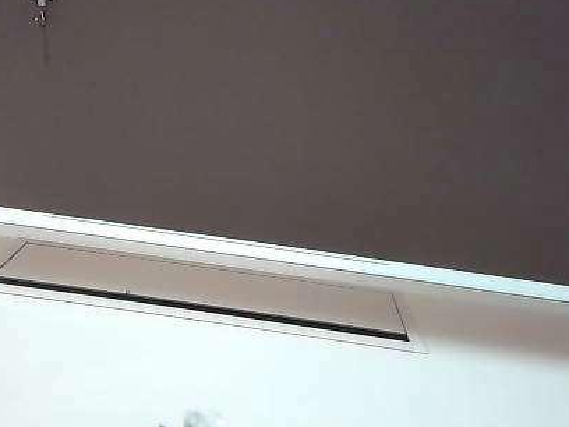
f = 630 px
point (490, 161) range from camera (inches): 25
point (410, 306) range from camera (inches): 25
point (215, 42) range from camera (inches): 23
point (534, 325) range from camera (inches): 25
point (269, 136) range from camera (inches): 25
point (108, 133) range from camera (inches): 25
